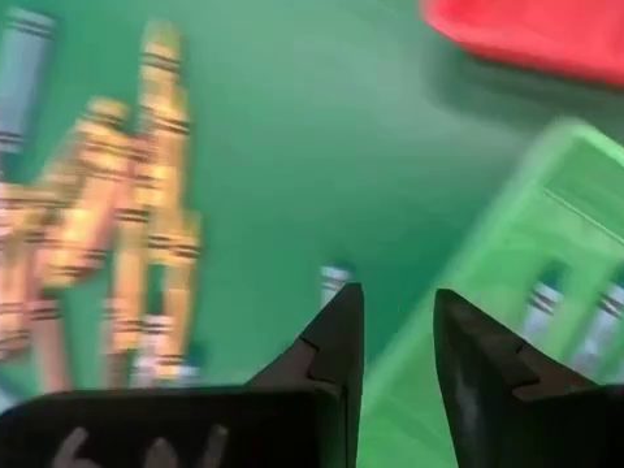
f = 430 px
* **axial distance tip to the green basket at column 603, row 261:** 7.2 cm
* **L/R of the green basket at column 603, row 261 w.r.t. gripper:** Right
